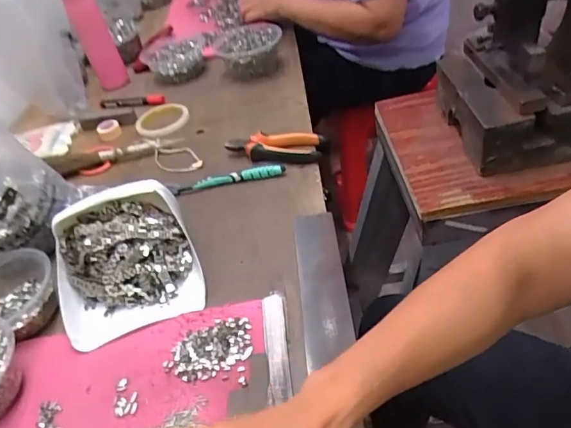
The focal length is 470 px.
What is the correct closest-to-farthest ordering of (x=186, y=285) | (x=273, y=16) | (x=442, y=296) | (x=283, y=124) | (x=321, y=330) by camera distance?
(x=442, y=296), (x=321, y=330), (x=186, y=285), (x=283, y=124), (x=273, y=16)

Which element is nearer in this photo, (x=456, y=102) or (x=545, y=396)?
(x=545, y=396)

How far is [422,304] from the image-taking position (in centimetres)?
38.2

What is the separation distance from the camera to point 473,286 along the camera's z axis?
0.380 metres

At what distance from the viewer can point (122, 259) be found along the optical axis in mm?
533

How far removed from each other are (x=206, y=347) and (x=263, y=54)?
646 millimetres

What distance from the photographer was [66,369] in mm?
478

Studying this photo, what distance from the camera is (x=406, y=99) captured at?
0.830m

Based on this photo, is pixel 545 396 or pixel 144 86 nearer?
pixel 545 396

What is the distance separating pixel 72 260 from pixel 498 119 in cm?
55.3

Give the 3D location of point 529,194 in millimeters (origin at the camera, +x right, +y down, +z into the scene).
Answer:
(315, -26, 609)

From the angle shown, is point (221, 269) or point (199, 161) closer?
point (221, 269)

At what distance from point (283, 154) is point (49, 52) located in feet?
1.769

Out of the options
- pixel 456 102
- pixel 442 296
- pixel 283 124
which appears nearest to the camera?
pixel 442 296

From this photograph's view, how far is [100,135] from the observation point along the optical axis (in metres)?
0.860

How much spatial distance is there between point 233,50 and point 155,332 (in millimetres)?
618

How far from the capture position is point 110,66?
1.003m

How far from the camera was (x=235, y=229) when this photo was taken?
1.969 feet

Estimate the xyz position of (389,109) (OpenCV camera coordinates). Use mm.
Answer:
(182, -184, 824)

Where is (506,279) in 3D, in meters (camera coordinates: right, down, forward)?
(0.178, 0.052, 0.378)

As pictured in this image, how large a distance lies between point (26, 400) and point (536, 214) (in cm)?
50.0

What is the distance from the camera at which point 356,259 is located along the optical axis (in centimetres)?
107.3

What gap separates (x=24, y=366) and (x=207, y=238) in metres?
0.239
